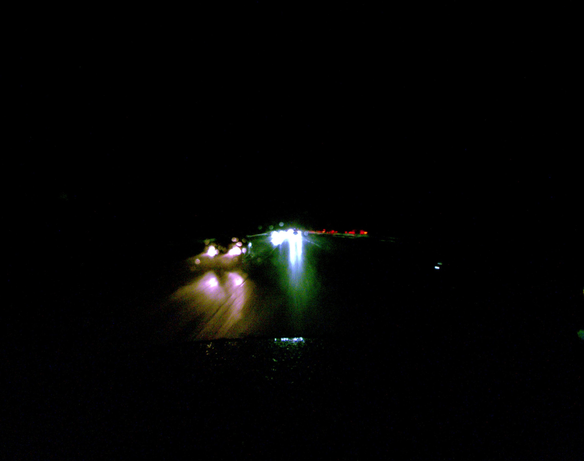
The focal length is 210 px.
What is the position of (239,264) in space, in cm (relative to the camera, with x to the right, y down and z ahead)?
(-263, 154, 1000)

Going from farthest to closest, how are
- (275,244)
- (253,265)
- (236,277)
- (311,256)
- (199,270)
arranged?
(275,244) > (311,256) > (253,265) > (199,270) > (236,277)

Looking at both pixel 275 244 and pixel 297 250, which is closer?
pixel 297 250

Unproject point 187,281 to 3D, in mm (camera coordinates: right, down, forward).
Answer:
(-3809, 1750, 7389)

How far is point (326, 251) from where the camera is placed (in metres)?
16.1

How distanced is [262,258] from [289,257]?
170cm

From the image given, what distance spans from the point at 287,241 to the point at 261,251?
15.3m

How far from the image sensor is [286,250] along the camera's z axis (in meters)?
17.6

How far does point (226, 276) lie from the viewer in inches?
312

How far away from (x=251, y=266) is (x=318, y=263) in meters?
3.34

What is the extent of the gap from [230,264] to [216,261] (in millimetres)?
672

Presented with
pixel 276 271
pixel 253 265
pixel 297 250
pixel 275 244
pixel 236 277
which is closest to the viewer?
pixel 236 277

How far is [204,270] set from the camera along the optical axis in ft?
30.5

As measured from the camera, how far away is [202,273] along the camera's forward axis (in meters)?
8.83

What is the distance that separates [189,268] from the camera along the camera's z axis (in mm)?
10373

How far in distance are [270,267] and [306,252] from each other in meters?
6.80

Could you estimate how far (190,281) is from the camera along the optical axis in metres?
7.40

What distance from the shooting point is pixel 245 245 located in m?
12.0

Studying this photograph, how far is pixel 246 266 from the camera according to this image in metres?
10.2

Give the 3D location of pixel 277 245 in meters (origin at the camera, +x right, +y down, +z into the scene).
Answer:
(-1.80, 1.47, 23.94)

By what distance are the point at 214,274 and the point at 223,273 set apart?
0.39m

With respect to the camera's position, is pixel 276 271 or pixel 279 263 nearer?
pixel 276 271

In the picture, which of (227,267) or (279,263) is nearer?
(227,267)
